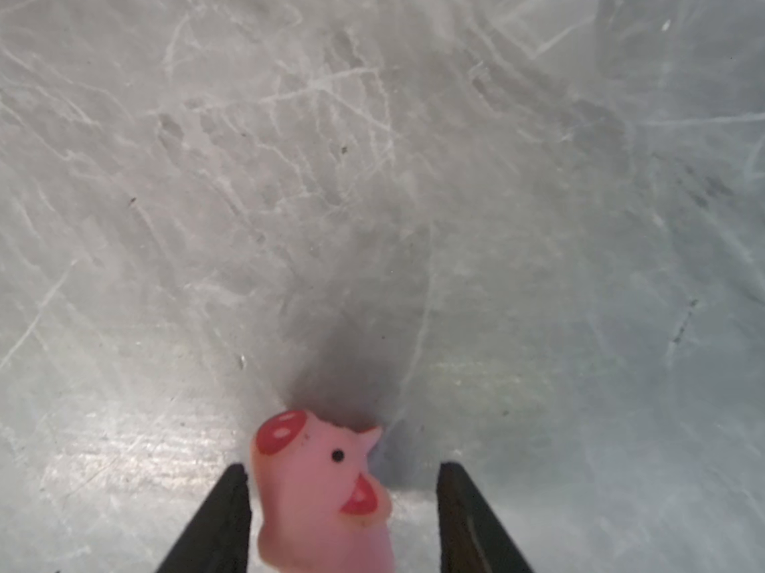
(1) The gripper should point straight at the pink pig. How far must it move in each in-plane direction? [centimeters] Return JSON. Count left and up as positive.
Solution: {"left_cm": 0, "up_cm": -1}
